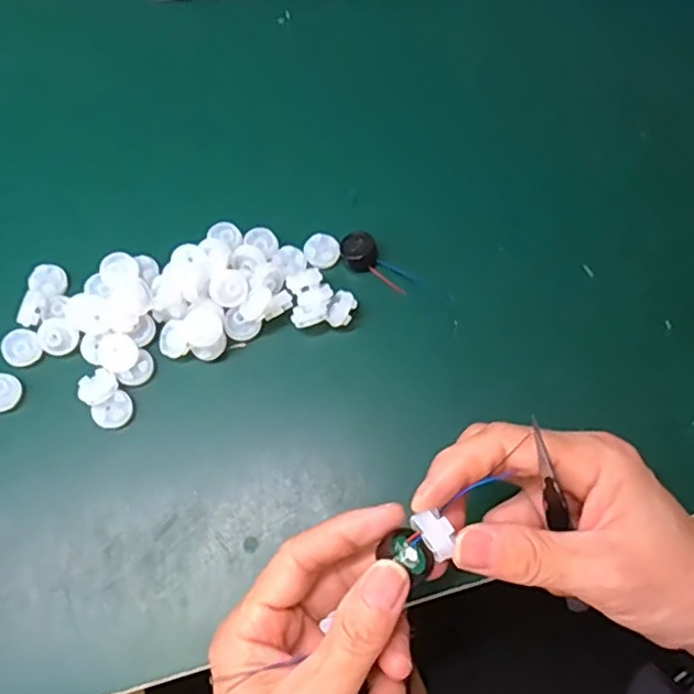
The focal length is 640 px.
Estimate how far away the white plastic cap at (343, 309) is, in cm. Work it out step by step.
Edge pixels: (349, 291), (332, 327)
Real size ~ 2.3 cm
Apparent size = sqrt((349 - 332)**2 + (327 - 291)**2) = 40 px
Distance from the camera = focal length * real size / apparent size = 640 * 2.3 / 40 = 36.8 cm
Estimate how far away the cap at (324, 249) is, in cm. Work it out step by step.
Edge pixels: (303, 251), (340, 251)
Real size ~ 2.3 cm
Apparent size = 340 - 303 = 37 px
Distance from the camera = focal length * real size / apparent size = 640 * 2.3 / 37 = 39.8 cm
